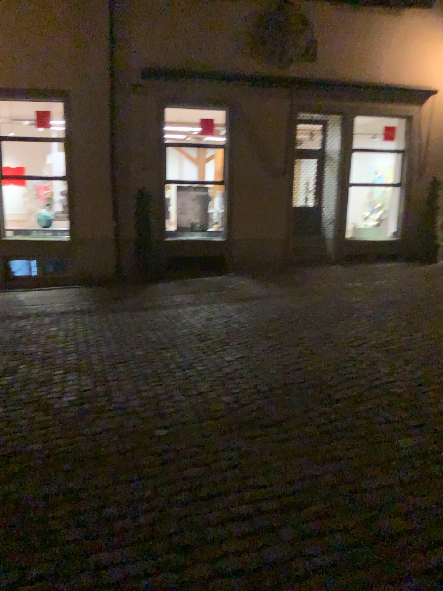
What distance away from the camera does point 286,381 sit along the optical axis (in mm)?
4559

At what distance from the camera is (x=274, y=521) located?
247 cm

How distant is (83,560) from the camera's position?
7.32 ft

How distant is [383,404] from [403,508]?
1.44m

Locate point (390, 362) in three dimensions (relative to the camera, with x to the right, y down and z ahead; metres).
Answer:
(1.71, 0.74, 4.94)

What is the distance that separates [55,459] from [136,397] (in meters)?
1.09

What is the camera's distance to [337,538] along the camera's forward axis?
233 cm

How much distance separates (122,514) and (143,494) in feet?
0.67

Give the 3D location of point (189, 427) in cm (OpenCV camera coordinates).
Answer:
(-23, 102, 361)

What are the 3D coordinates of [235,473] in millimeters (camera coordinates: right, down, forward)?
(88, 1103, 2930)

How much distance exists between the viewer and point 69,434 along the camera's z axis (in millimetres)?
3594

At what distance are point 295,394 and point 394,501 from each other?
64.7 inches

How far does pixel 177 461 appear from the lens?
3.10m

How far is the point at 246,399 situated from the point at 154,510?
1640 millimetres

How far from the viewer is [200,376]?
186 inches

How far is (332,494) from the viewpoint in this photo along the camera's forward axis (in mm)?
2693

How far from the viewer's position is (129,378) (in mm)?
4715
